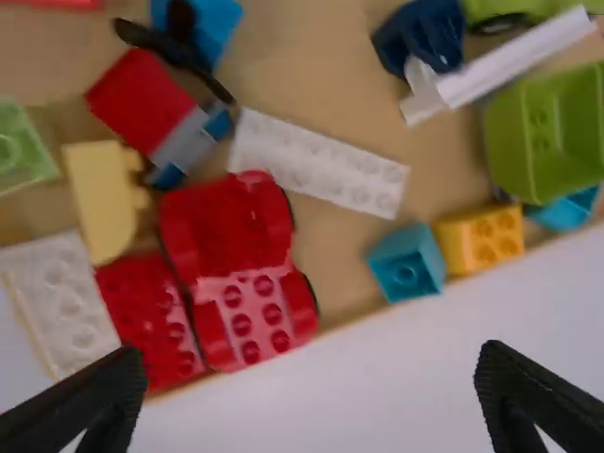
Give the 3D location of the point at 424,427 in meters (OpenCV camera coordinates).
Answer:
(0.081, 0.139, 0.258)

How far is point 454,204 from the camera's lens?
23.3 centimetres

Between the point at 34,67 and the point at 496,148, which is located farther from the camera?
the point at 496,148

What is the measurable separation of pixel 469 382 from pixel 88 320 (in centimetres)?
24.7

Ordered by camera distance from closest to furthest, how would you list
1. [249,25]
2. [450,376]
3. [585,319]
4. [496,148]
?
[249,25] → [496,148] → [450,376] → [585,319]

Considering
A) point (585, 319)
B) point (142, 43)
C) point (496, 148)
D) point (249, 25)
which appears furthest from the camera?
point (585, 319)

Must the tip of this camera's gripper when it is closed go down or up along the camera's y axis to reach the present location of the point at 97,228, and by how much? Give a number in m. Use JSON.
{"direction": "up", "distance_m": 0.035}

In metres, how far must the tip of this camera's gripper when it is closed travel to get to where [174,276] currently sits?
0.10

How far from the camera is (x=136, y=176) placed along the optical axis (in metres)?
0.16

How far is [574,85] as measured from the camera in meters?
0.20

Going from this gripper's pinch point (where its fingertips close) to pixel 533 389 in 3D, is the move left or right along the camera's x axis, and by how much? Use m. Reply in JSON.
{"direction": "right", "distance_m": 0.043}

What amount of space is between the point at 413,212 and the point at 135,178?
155mm

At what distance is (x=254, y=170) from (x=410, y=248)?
0.09 metres

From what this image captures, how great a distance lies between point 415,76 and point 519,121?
0.188 feet

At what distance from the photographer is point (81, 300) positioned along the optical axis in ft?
0.56

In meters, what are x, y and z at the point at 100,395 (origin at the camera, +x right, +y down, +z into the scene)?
(-0.043, 0.034, 0.075)

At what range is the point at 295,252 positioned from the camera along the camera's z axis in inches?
8.23

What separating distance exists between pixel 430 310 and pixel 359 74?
15.5cm

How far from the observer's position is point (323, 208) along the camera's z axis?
8.24 inches

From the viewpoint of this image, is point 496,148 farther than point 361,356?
No

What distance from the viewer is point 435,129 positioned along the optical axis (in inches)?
8.69

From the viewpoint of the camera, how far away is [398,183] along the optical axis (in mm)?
212

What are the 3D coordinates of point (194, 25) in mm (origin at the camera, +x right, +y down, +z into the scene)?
(-47, -83, 148)

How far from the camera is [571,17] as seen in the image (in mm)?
188

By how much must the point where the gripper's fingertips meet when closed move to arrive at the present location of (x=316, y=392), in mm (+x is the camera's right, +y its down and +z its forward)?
(4, 66, 134)

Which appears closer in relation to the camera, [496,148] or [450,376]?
[496,148]

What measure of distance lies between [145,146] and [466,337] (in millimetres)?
233
